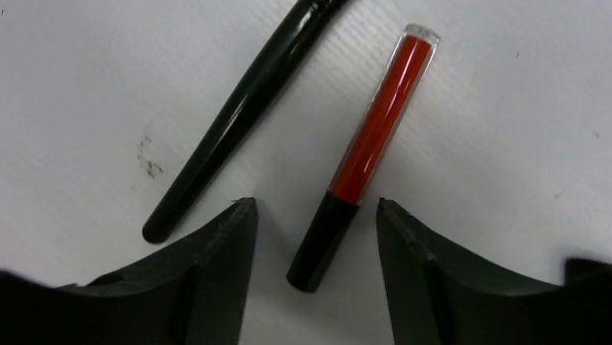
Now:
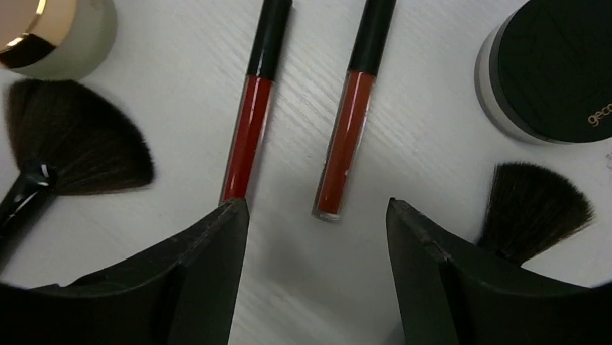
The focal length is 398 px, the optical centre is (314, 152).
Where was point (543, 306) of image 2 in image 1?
on the gripper
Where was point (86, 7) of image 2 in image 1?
out of view
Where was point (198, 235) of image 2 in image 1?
on the gripper
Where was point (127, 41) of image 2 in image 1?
out of view
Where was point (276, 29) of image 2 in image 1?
out of view
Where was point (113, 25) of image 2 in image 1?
out of view
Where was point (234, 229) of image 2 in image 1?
on the gripper
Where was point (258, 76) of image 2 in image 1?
out of view
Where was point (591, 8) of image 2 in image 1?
out of view
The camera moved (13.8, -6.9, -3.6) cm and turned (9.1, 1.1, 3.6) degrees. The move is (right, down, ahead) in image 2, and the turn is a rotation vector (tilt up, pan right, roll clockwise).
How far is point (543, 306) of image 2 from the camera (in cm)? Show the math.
Match in image 1: it moves with the camera, so can't triangulate
Estimated depth ~ 4.5 cm
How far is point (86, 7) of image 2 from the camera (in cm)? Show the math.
Match in image 1: out of view, so can't triangulate
Estimated depth ~ 16.2 cm
